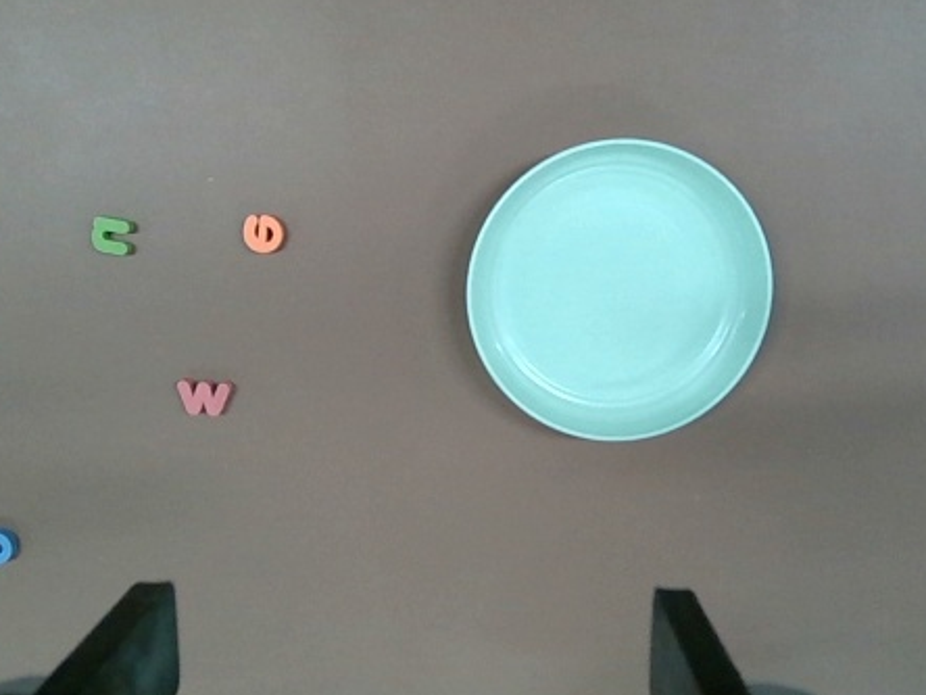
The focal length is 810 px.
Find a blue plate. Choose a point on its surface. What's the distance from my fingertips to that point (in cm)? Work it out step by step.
Where the fingertips would meet: at (421, 606), depth ≈ 16.4 cm
Blue plate: at (620, 266), depth ≈ 53.8 cm
Ahead = object depth - fingertip depth = 53.8 - 16.4 = 37.4 cm
Right of the fingertips ≈ 10.8 cm
Down from the fingertips ≈ -9.0 cm
Distance = √(ahead² + right² + down²) = √(37.4² + 10.8² + (-9.0)²) = 40.0 cm
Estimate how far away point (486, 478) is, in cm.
57.1
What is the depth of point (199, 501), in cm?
57.4
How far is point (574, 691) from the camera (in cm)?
60.1
